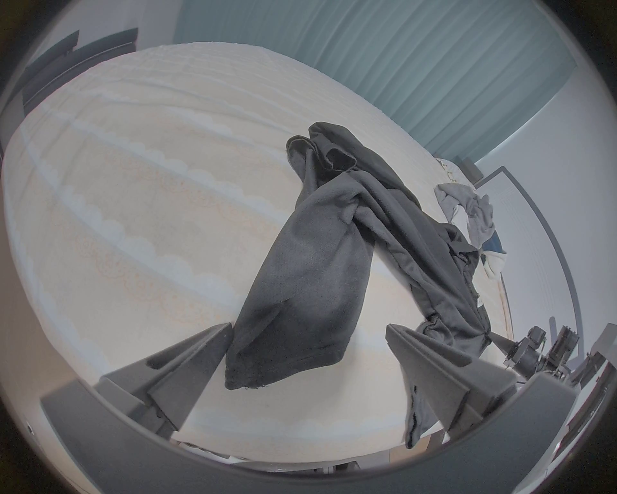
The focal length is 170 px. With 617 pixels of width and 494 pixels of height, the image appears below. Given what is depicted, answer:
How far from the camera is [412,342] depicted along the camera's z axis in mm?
64

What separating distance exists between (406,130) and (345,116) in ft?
4.146

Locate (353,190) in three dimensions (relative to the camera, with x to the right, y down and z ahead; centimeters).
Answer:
(4.4, -5.3, 15.0)

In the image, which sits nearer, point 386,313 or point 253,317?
point 253,317

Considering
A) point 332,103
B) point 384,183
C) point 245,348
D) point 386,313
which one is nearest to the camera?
point 245,348

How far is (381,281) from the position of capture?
16.0cm

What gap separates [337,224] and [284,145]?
4.78 inches

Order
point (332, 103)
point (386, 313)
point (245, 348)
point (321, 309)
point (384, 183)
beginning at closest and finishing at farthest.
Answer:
point (245, 348) → point (321, 309) → point (386, 313) → point (384, 183) → point (332, 103)

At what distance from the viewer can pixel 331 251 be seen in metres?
0.135

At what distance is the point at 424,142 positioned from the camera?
116.3cm

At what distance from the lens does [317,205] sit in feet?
0.450

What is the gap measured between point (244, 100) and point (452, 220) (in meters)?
0.560

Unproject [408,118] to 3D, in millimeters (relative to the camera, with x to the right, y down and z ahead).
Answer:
(848, -1068, 1043)

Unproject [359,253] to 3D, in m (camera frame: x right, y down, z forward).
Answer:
(0.049, 0.006, 0.154)

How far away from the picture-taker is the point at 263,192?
14.2 centimetres

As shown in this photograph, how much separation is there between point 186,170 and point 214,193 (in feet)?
0.122

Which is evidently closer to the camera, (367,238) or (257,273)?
(257,273)

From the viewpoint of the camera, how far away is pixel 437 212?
360 millimetres

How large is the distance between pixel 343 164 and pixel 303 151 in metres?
0.048

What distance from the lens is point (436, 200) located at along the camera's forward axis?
0.419 metres

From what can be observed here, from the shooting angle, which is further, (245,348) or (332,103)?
(332,103)

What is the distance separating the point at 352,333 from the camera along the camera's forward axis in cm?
11.6

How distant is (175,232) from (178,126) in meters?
0.135
